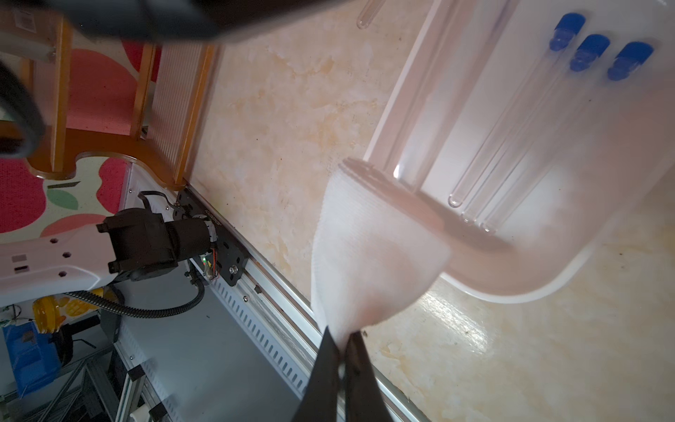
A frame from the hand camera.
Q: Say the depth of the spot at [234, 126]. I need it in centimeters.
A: 37.7 centimeters
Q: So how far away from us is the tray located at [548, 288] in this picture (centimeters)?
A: 15.8 centimeters
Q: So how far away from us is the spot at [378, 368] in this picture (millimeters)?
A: 294 millimeters
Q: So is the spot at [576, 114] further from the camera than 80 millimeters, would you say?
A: yep
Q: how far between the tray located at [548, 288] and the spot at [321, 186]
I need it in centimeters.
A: 23.4 centimeters
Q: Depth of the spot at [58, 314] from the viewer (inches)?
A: 23.9 inches
